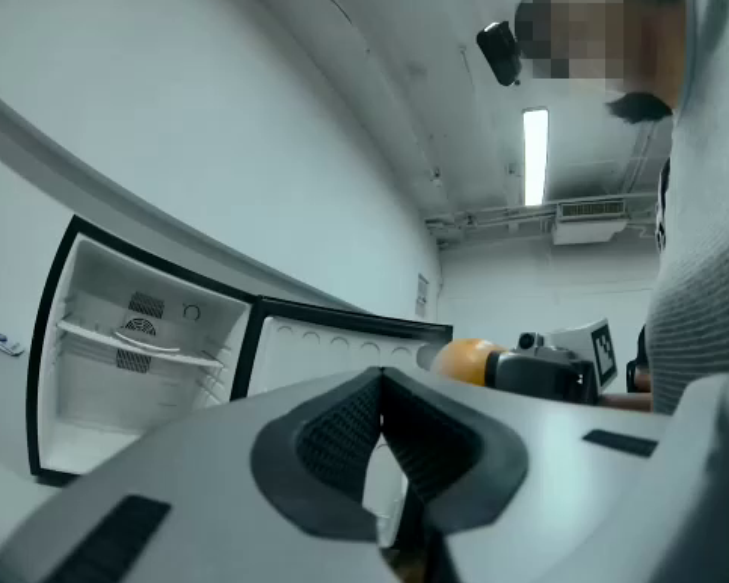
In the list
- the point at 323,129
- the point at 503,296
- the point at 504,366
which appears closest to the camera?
the point at 504,366

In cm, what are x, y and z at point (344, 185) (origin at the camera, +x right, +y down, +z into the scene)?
(-17.1, -87.8, 175.1)

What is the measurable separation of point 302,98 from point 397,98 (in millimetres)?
805

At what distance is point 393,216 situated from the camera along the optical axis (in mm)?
2430

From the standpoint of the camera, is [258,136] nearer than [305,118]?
Yes

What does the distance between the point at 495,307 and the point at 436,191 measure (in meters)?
1.93

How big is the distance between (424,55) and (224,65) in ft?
5.45

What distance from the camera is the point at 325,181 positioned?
157.1 centimetres

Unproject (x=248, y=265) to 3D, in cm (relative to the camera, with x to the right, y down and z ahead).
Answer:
(-66.0, -13.5, 121.7)

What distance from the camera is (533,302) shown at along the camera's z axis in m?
2.87

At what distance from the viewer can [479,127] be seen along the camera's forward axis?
1.86 meters

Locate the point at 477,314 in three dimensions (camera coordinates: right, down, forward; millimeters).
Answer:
(1693, 390, 3231)

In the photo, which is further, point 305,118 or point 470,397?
point 305,118

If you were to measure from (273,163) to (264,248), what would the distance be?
1.741ft

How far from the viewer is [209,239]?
97.8 centimetres

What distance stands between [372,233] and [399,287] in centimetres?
74.8

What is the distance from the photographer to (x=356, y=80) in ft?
4.95

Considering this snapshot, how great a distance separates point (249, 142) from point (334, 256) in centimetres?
95.1

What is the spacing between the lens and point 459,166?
7.868 ft

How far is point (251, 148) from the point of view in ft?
3.52

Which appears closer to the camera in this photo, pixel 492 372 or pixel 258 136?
pixel 492 372

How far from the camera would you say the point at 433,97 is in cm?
168.0

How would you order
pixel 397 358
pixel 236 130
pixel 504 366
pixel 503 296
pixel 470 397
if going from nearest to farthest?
pixel 470 397, pixel 504 366, pixel 397 358, pixel 236 130, pixel 503 296
